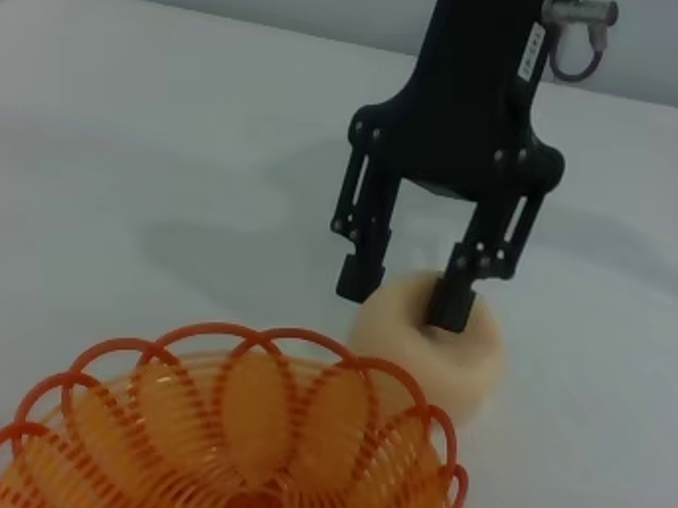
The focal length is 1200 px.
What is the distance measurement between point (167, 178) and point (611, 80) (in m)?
0.405

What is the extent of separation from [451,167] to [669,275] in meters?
0.231

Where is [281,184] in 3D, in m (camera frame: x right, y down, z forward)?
(-0.031, -0.038, 0.660)

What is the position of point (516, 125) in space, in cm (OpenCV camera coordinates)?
(6.4, -4.6, 44.3)

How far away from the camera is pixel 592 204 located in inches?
27.88

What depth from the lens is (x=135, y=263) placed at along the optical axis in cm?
54.8

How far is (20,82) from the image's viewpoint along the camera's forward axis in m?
0.736

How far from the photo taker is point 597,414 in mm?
499

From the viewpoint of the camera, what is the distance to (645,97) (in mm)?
910

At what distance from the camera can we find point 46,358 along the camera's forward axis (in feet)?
1.524

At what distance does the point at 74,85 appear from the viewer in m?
0.744

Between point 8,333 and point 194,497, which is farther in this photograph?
point 8,333

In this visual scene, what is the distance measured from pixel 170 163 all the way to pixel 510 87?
0.893 ft

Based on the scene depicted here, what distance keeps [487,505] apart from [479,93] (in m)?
0.148

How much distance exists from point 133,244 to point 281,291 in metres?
0.076

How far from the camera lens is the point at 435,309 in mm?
463

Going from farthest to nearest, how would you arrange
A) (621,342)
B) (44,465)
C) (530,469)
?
(621,342) → (530,469) → (44,465)

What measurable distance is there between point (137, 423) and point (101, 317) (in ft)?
0.392

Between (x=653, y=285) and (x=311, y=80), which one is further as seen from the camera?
(x=311, y=80)

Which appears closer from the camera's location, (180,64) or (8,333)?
(8,333)

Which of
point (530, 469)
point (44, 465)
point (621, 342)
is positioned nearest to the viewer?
point (44, 465)

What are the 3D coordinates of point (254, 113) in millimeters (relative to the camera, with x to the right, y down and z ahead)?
(-53, -87, 753)

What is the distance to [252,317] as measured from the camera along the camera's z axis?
523 millimetres
